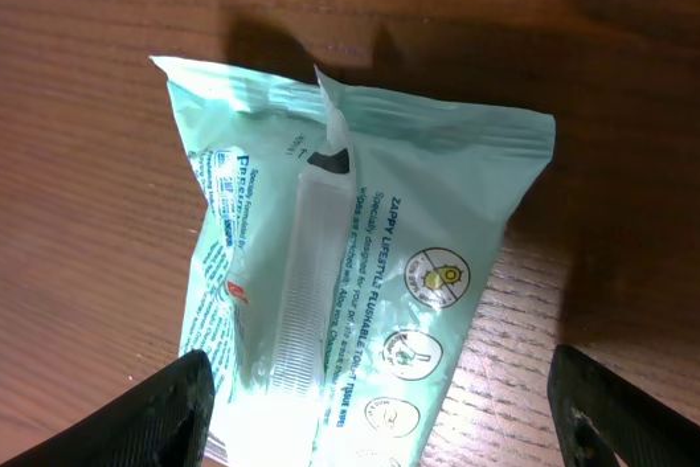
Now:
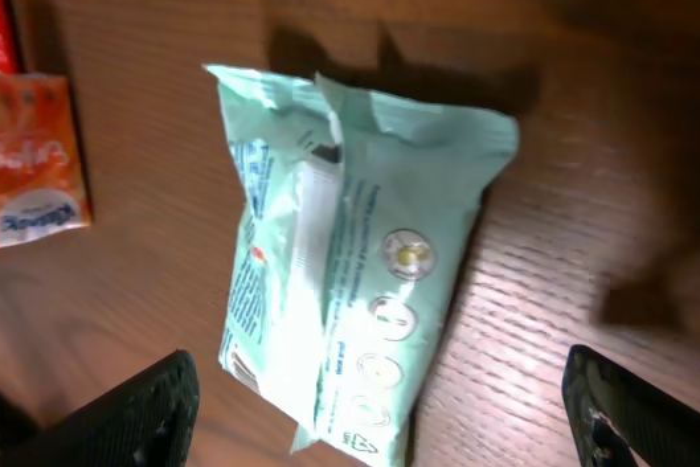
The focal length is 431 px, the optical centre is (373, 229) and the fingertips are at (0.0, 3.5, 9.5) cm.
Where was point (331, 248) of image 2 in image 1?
[339, 275]
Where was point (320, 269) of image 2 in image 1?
[326, 302]
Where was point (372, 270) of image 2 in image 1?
[390, 299]
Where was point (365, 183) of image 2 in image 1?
[383, 195]
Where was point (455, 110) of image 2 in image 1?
[485, 109]
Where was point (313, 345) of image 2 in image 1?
[311, 396]
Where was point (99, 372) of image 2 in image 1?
out of view
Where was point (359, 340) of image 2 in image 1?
[370, 384]
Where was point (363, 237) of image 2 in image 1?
[379, 260]
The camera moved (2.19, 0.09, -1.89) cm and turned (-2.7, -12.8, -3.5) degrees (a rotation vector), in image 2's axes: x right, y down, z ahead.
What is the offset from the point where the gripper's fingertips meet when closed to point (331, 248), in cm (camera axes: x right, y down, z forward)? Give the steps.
Same point in image 1: (339, 275)
Lens distortion: small
With the camera's turn undone = (339, 275) rotated by (2.7, 12.8, 3.5) degrees = (434, 256)
Disparity in x = 434 - 331 = 103 px
Pixels from centre = 434 - 373 = 61 px
Depth = (focal length · move right - pixels from centre · move ahead) / disparity = (431 · 2.19 - 61 · (-1.89)) / 103 = (943.89 - (-115.29)) / 103 = 1059.18 / 103 = 10.3 cm
Right of the camera = (x - centre x) · depth / focal length = (331 - 373) · 10.3 / 431 = -1.0 cm
Down from the camera = (y - centre y) · depth / focal length = (248 - 229) · 10.3 / 431 = 0.5 cm
From the fingertips = (right, down, depth) - fingertips = (-1.0, 0.5, 10.3) - (0.0, 3.5, 9.5) = (-1.0, -3.0, 0.8) cm
If I closed now, would that point be between the fingertips? no
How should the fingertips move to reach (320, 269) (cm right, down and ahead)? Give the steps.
Same point in image 1: (326, 302)
Lens distortion: small
With the camera's turn undone = (326, 302) rotated by (2.7, 12.8, 3.5) degrees = (419, 281)
Disparity in x = 419 - 320 = 99 px
Pixels from centre = 419 - 373 = 46 px
Depth = (focal length · move right - pixels from centre · move ahead) / disparity = (431 · 2.19 - 46 · (-1.89)) / 99 = (943.89 - (-86.94)) / 99 = 1030.83 / 99 = 10.4 cm
Right of the camera = (x - centre x) · depth / focal length = (320 - 373) · 10.4 / 431 = -1.3 cm
Down from the camera = (y - centre y) · depth / focal length = (269 - 229) · 10.4 / 431 = 1.0 cm
From the fingertips = (right, down, depth) - fingertips = (-1.3, 1.0, 10.4) - (0.0, 3.5, 9.5) = (-1.3, -2.5, 0.9) cm
If I closed now, would that point be between the fingertips? no
